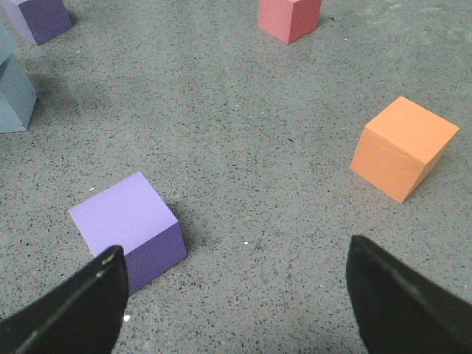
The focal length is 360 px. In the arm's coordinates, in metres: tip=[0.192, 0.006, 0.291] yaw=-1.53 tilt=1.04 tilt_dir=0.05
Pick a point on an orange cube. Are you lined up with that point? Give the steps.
Orange cube: at (403, 141)
Going straight down, the gripper lands: below the image
Gap right in the image ≈ 0.139 m
Gap up in the image ≈ 0.167 m
Image right, in the arm's axes = (cos(yaw), sin(yaw)) = (cos(-1.53), sin(-1.53)) = (0.041, -0.999)
Image up, in the arm's axes = (-sin(yaw), cos(yaw)) = (0.999, 0.041)
Move = gap right × image right + gap up × image up = 0.139 × (0.041, -0.999) + 0.167 × (0.999, 0.041) = (0.173, -0.132) m
New position = tip + move = (0.192, 0.006) + (0.173, -0.132) = (0.365, -0.126) m
Distance to move = √(0.173² + (-0.132)²) = 0.218 m
Lined up (within 0.02 m)? 0.218 ≥ 0.02, so no
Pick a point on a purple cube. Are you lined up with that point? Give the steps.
Purple cube: at (127, 215)
Going straight down, the gripper lands: below the image
Gap right in the image ≈ -0.087 m
Gap up in the image ≈ 0.097 m
Image right, in the arm's axes = (cos(yaw), sin(yaw)) = (cos(-1.53), sin(-1.53)) = (0.041, -0.999)
Image up, in the arm's axes = (-sin(yaw), cos(yaw)) = (0.999, 0.041)
Move = gap right × image right + gap up × image up = -0.087 × (0.041, -0.999) + 0.097 × (0.999, 0.041) = (0.093, 0.091) m
New position = tip + move = (0.192, 0.006) + (0.093, 0.091) = (0.285, 0.097) m
Distance to move = √(0.093² + 0.091²) = 0.130 m
Lined up (within 0.02 m)? 0.130 ≥ 0.02, so no
